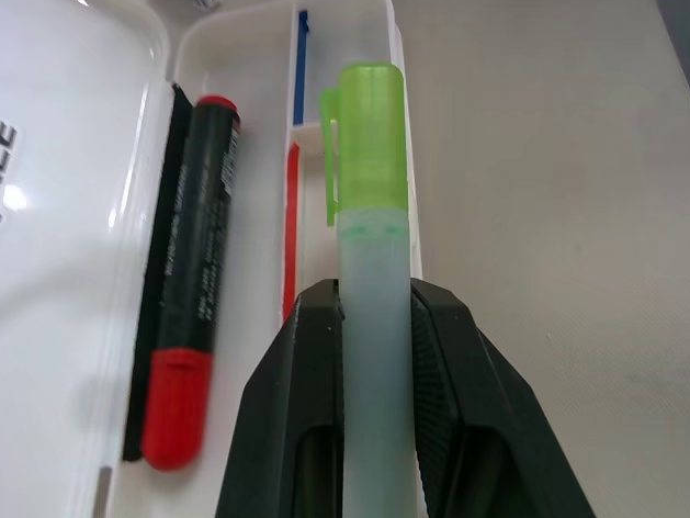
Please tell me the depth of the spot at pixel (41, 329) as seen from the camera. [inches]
4.7 in
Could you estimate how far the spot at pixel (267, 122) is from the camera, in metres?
0.165 m
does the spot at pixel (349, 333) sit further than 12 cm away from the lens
No
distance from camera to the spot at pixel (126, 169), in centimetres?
14.5 cm
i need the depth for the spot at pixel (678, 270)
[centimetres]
12.1 cm
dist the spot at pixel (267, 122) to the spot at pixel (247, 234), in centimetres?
4.6 cm
